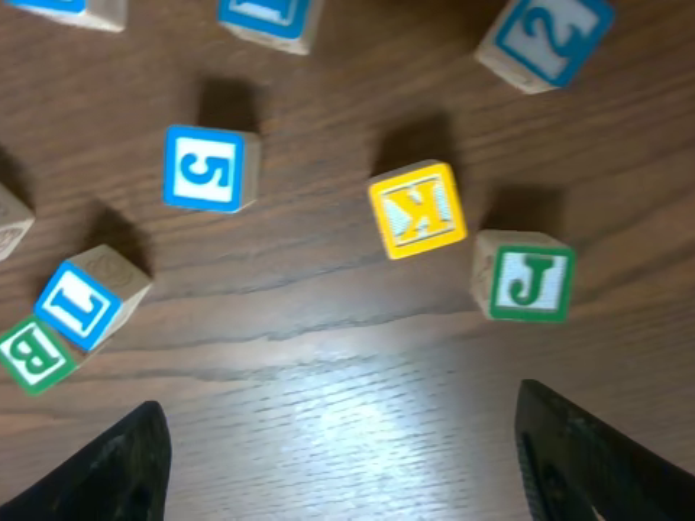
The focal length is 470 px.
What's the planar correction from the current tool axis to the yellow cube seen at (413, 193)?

3.2cm to the right and 2.1cm up

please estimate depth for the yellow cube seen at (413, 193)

17.4cm

